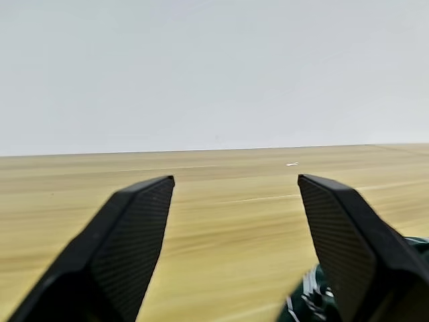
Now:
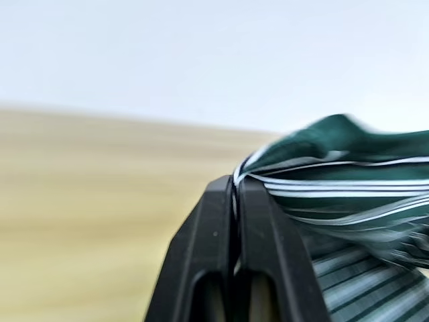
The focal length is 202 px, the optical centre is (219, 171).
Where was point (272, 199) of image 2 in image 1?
on the gripper
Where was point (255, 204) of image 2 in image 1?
on the gripper
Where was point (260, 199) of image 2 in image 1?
on the gripper
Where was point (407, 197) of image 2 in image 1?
out of view
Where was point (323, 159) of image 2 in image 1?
moved
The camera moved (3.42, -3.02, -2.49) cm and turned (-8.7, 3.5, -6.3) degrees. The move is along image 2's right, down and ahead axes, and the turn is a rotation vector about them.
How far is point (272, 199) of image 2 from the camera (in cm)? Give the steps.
Same point in image 1: it moves with the camera, so can't triangulate
Depth ≈ 7.0 cm
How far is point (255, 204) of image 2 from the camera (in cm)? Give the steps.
Same point in image 1: it moves with the camera, so can't triangulate
Depth ≈ 6.8 cm
